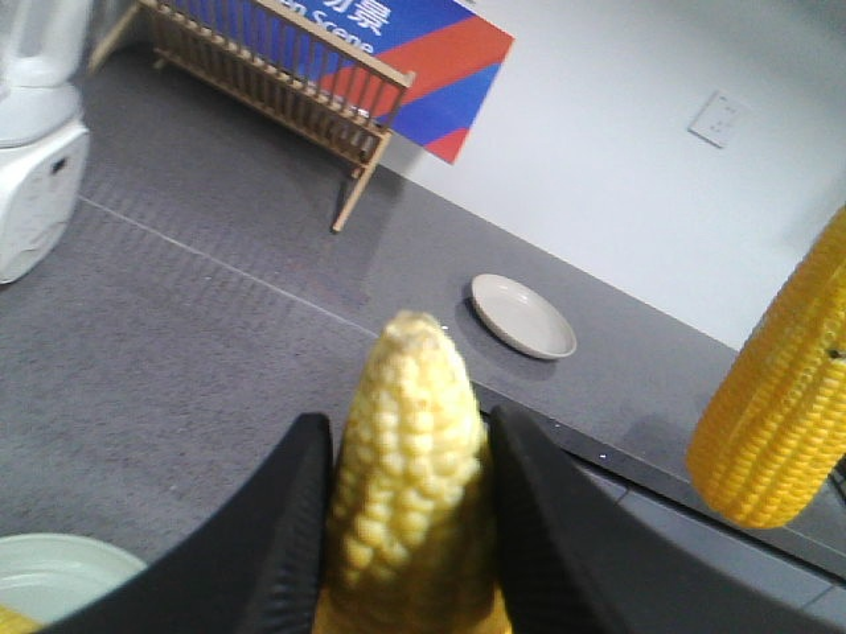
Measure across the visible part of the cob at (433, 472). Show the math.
Physical size ~ 2.6 cm
Edge pixels: (336, 472), (491, 472)
Size in the image = 491 - 336 = 155 px
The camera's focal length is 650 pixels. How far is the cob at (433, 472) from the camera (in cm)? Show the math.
Depth = focal length * physical size / size in the image = 650 * 2.6 / 155 = 10.9 cm
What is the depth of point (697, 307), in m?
1.47
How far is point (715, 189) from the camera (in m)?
1.33
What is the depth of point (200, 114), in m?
1.15
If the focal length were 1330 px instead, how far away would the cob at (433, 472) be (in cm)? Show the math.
Depth = focal length * physical size / size in the image = 1330 * 2.6 / 155 = 22.3 cm
